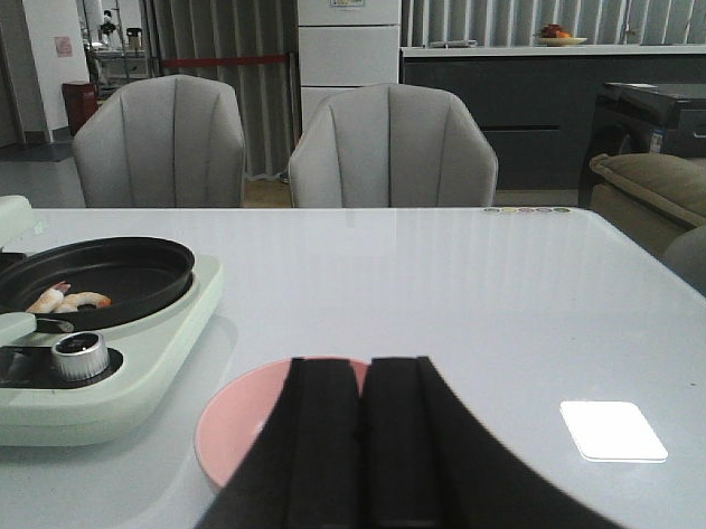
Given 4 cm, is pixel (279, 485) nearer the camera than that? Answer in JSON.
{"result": false}

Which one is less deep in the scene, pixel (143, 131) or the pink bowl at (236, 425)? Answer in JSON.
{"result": "pink bowl at (236, 425)"}

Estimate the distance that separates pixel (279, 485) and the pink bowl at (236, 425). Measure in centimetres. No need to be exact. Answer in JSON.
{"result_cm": 31}

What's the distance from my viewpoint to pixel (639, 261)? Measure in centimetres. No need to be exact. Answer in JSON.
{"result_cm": 71}

